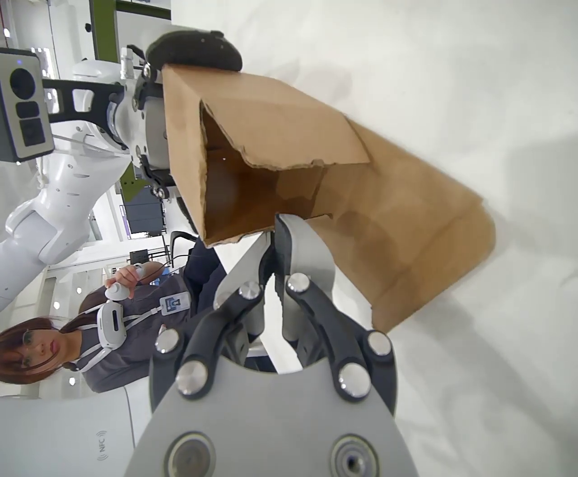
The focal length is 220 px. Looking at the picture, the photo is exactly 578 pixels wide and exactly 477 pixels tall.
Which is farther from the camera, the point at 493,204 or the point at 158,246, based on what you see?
the point at 158,246

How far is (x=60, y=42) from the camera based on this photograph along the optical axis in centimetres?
411.5

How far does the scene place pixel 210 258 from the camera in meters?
0.79

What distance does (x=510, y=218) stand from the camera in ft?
0.22

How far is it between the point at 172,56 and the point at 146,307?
34.90 inches

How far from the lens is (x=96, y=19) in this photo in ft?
1.77

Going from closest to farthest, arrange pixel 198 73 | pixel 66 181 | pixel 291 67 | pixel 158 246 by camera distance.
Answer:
1. pixel 198 73
2. pixel 291 67
3. pixel 66 181
4. pixel 158 246

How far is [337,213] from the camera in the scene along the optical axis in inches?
5.29

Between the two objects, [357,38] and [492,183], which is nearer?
[492,183]

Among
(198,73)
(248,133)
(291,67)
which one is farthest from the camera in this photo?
(291,67)

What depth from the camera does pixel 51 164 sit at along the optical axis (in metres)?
0.27

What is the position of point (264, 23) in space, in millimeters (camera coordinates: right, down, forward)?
(-14, -160, 164)

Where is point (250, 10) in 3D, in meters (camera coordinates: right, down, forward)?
(-0.027, -0.185, 0.177)

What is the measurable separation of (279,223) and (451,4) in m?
0.11

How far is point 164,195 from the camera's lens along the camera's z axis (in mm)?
179

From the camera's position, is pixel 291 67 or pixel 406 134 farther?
pixel 291 67

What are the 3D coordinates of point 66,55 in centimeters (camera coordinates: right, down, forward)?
(-484.9, -377.2, 428.8)

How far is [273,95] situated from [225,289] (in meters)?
0.10

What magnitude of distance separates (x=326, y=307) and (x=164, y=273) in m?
1.00

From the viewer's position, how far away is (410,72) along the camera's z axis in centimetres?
8.5

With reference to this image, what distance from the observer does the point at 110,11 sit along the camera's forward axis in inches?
21.57

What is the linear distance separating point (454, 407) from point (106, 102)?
332mm

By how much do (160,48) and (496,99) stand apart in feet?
0.50
